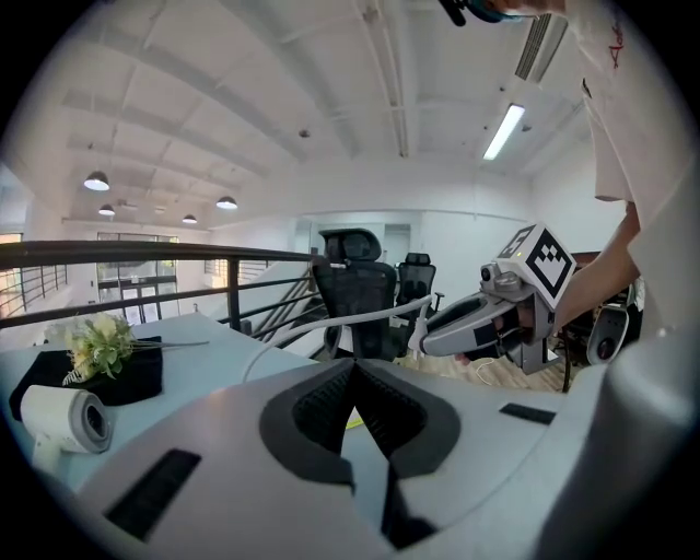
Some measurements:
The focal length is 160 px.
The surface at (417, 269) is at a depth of 2219 mm.
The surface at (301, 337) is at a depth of 1783 mm.
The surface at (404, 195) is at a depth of 3275 mm.
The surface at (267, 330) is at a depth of 1124 mm.
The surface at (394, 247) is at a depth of 5087 mm.
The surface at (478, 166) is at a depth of 2608 mm.
